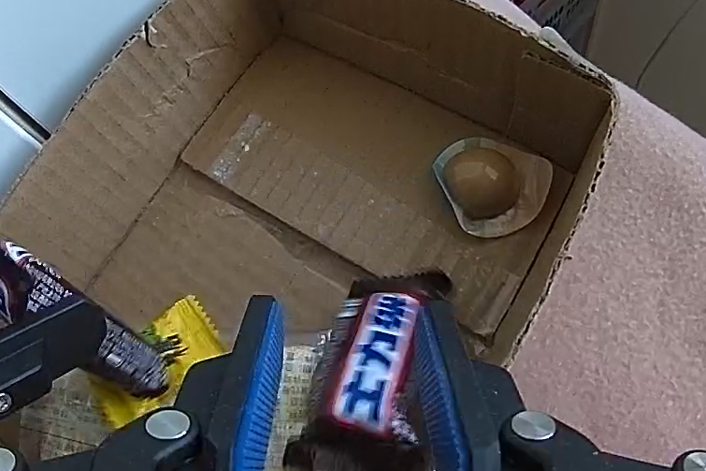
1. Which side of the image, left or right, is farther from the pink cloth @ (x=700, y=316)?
left
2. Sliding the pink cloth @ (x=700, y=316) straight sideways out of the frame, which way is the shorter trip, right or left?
right
